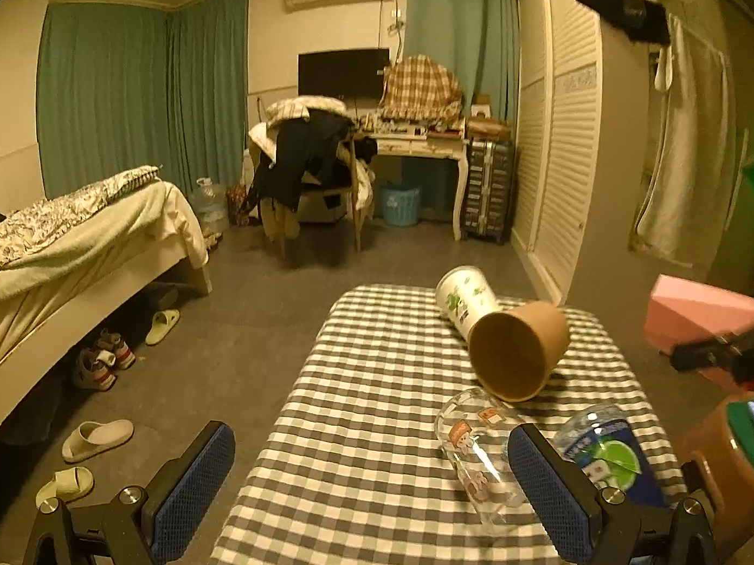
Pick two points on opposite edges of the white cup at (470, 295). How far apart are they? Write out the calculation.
Physical size ~ 6.2 cm
Opposite edges: (446, 315), (486, 282)
Size in the image = sqrt((486 - 446)**2 + (315 - 282)**2) = 52 px
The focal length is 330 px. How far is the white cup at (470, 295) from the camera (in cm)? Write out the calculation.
Distance = focal length * physical size / size in the image = 330 * 6.2 / 52 = 39.3 cm
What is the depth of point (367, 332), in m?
0.399
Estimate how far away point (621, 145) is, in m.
0.762
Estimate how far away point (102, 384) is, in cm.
93.3
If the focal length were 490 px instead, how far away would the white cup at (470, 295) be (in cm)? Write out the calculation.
Distance = focal length * physical size / size in the image = 490 * 6.2 / 52 = 58.4 cm
